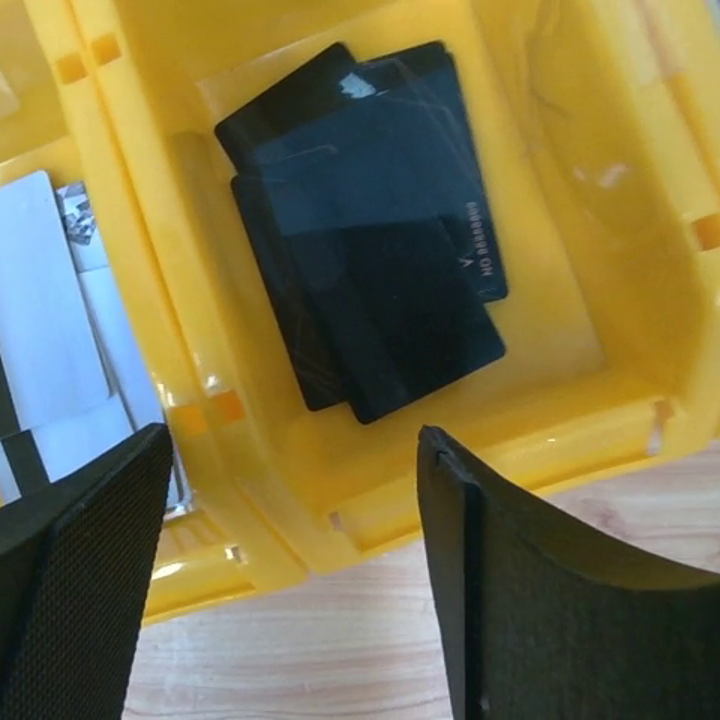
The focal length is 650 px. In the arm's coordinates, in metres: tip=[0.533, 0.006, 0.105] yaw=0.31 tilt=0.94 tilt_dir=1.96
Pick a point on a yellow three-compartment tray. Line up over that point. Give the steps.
Yellow three-compartment tray: pixel (351, 504)
Going straight down, the gripper lands at: (322, 429)
Gap right in the picture ≈ 0.012 m
Gap up in the picture ≈ -0.019 m
Picture right, in the arm's axes = (cos(yaw), sin(yaw)) = (cos(0.31), sin(0.31)) = (0.952, 0.305)
Picture up, in the arm's axes = (-sin(yaw), cos(yaw)) = (-0.305, 0.952)
Move = gap right * picture right + gap up * picture up = 0.012 * (0.952, 0.305) + (-0.019) * (-0.305, 0.952) = (0.017, -0.014) m
Target = tip + move = (0.533, 0.006) + (0.017, -0.014) = (0.550, -0.008) m
Length of the move = sqrt(0.017^2 + (-0.014)^2) = 0.022 m
Lined up already (within 0.02 m)? 0.022 >= 0.02, so no
